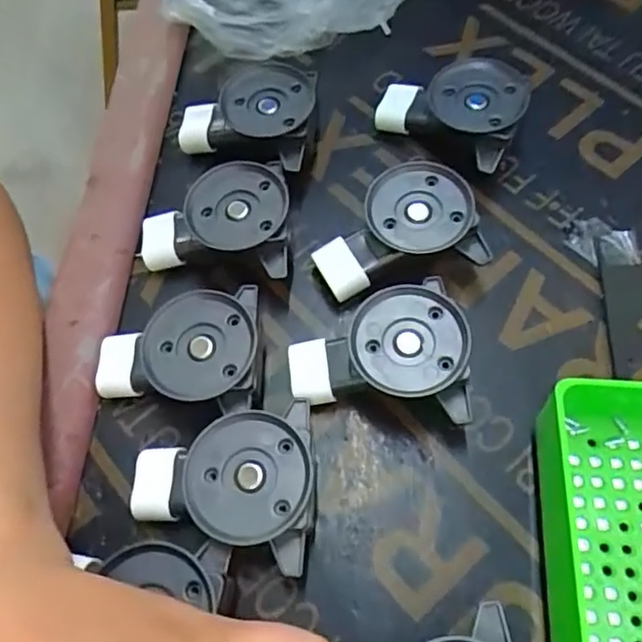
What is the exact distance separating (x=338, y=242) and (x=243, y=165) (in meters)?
0.05

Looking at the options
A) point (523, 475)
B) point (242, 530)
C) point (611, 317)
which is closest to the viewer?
point (242, 530)

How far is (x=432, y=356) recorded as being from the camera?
21.0 cm

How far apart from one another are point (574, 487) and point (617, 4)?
28.4 centimetres

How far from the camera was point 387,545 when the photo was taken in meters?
0.21

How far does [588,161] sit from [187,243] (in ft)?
0.62

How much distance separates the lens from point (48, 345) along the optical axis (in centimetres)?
23.8

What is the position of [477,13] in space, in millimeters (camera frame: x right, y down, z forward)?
(88, -173, 335)

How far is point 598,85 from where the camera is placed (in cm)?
30.6

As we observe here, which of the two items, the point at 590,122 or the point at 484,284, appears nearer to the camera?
the point at 484,284

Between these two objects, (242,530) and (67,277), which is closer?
(242,530)

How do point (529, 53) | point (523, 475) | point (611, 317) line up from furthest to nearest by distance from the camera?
point (529, 53) → point (611, 317) → point (523, 475)

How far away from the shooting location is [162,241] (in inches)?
9.88

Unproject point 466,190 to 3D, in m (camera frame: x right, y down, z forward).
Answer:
(0.059, -0.053, 0.240)

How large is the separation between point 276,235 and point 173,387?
2.85 inches

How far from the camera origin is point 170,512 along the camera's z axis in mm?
207

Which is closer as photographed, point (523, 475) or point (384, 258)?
point (523, 475)

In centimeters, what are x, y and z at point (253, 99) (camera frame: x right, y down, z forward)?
(-3.1, -10.2, 27.4)

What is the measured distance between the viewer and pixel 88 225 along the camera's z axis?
265 millimetres

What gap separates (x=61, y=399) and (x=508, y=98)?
0.23 m

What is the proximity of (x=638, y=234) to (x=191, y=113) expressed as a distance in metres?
0.21

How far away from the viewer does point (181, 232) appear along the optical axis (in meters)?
0.25

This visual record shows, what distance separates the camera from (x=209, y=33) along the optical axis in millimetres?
294
